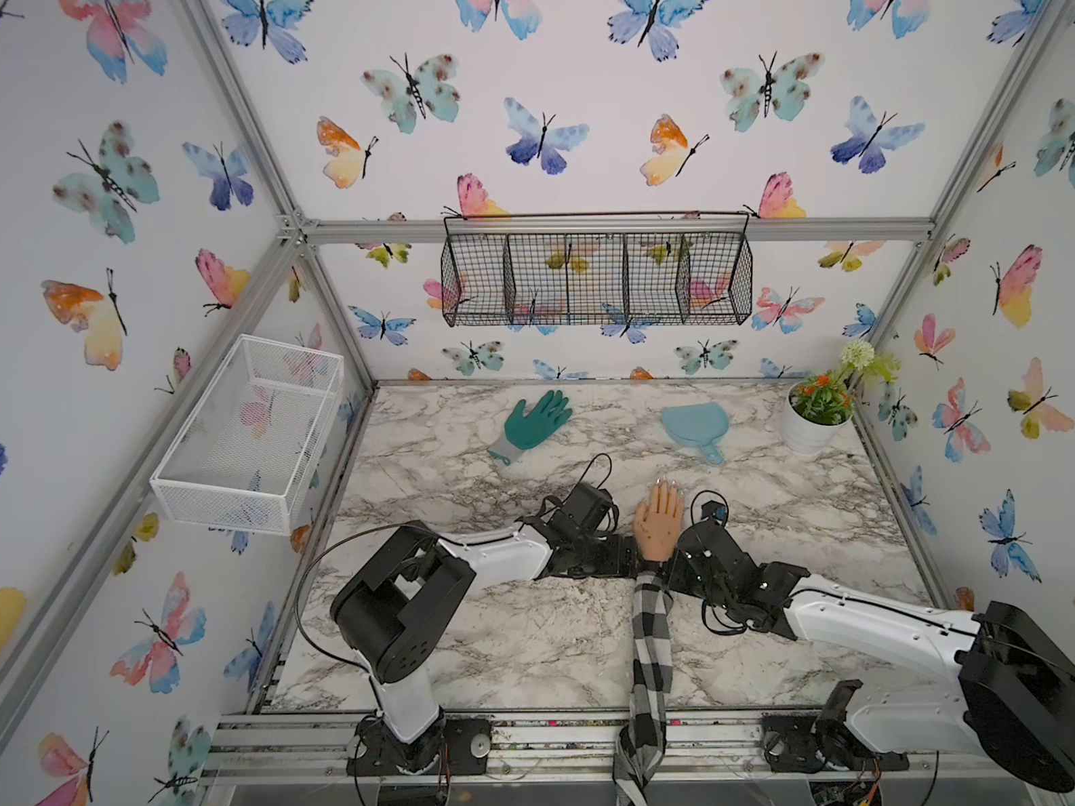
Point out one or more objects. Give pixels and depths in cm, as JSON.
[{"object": "artificial green flowering plant", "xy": [814, 398], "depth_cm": 97.3}, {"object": "white plant pot", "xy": [818, 419], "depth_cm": 102.8}, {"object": "green grey work glove", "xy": [523, 431], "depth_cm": 113.5}]
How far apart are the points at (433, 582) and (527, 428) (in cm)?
68.0
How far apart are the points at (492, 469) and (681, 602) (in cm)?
46.5
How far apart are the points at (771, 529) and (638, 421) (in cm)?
36.5
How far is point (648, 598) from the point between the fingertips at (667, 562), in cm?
6.7
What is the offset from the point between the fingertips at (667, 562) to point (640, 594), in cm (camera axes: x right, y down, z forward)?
-4.8, 4.8, -1.9
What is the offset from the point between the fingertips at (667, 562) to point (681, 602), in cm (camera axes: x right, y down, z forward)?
3.0, 7.8, 2.9
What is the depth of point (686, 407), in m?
1.192
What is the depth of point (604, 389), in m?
1.230
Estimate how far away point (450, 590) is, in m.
0.474
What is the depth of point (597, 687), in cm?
81.2
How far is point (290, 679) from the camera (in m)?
0.820
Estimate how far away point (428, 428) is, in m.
1.151
